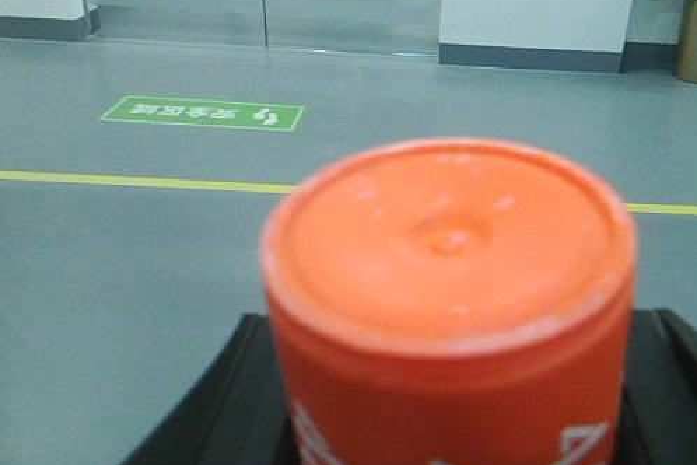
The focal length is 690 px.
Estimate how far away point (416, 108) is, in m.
3.112
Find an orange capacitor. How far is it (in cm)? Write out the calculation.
Pixel: (449, 279)
Endpoints: (273, 333), (626, 333)
Span in pixels = 626 - 273 = 353 px
Actual span ≈ 3.9 cm
Depth = focal length · actual span / span in pixels = 690 · 3.9 / 353 = 7.6 cm
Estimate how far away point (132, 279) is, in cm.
183.1
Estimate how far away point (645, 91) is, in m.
3.546
